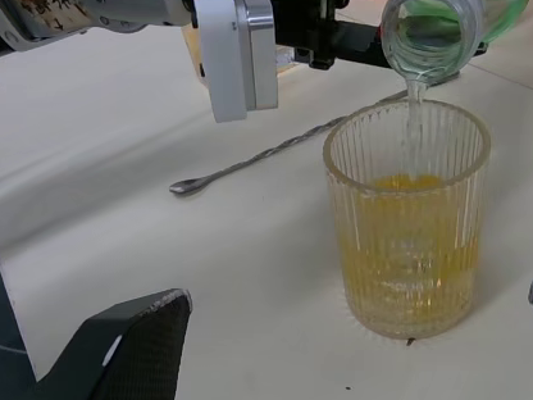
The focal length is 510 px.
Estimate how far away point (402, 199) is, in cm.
19.6
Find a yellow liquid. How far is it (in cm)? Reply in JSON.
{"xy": [392, 235], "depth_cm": 21.2}
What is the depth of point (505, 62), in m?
0.42
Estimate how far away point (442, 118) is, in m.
0.22
